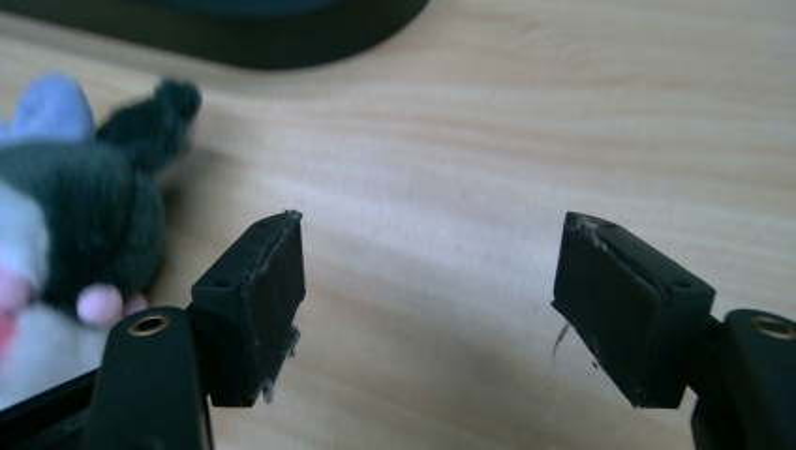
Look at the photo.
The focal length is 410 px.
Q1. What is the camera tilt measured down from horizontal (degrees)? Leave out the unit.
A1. 65

